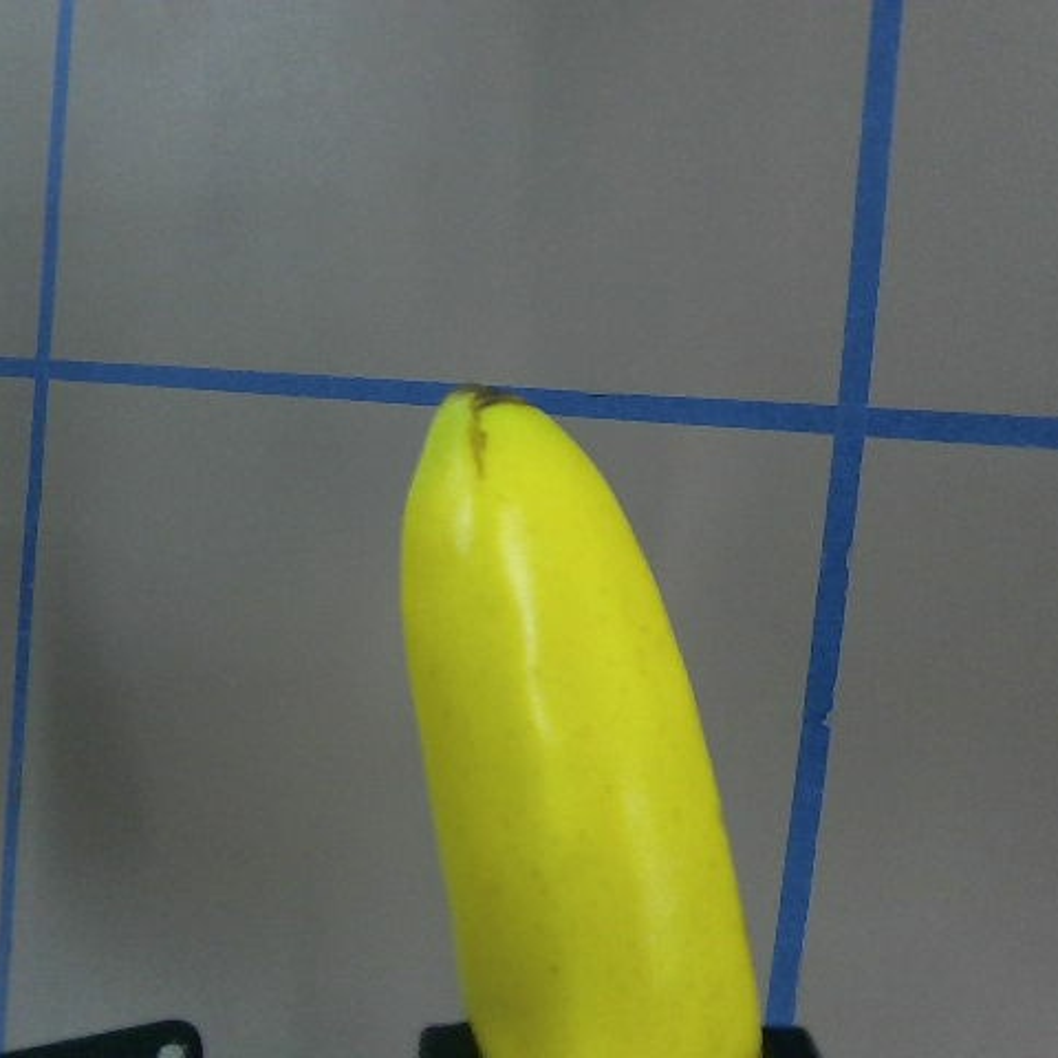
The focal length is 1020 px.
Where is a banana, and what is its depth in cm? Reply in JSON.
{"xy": [574, 792], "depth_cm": 13.6}
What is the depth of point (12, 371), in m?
0.532
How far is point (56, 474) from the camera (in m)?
0.518
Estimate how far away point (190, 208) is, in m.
0.476
